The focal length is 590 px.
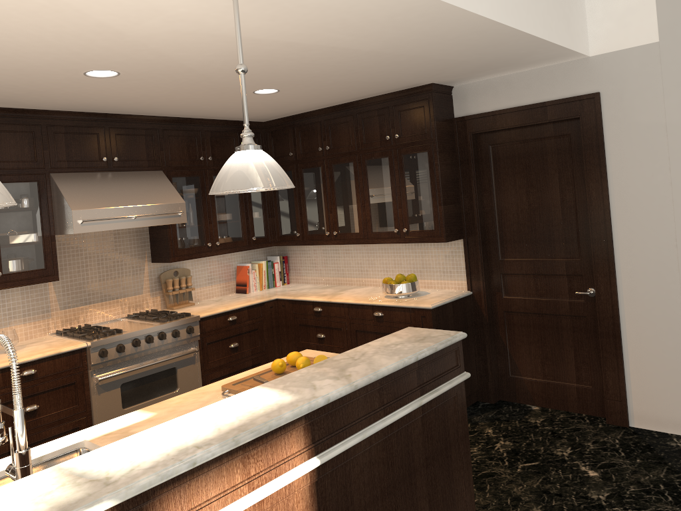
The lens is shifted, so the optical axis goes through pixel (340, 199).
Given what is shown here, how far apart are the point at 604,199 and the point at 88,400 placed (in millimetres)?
3855

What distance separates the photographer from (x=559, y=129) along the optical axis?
4.35m

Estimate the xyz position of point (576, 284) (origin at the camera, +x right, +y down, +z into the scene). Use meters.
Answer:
(1.75, 0.63, 4.35)

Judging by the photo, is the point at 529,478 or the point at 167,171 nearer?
the point at 529,478

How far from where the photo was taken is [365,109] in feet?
16.6

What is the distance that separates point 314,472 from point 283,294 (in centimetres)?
360

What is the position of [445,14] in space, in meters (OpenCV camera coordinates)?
(0.50, -0.89, 2.82)

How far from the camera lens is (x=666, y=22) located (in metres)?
3.79

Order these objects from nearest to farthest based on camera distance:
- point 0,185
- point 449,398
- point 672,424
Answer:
point 0,185 → point 449,398 → point 672,424

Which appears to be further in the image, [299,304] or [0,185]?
[299,304]

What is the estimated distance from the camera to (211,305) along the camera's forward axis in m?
5.26

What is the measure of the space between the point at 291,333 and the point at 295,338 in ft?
0.19

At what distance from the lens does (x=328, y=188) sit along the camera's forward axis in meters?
5.39

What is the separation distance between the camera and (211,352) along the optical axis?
16.1ft

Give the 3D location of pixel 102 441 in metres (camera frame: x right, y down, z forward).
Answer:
(-0.91, 0.92, 2.24)

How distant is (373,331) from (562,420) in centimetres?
153

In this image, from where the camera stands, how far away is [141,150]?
4.88 m

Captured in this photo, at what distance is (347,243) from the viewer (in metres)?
5.28

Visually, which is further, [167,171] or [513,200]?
[167,171]

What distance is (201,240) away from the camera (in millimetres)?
5265

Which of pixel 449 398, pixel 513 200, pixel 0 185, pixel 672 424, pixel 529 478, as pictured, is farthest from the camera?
pixel 513 200

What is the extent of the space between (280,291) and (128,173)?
72.6 inches

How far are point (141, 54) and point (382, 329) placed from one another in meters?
2.78
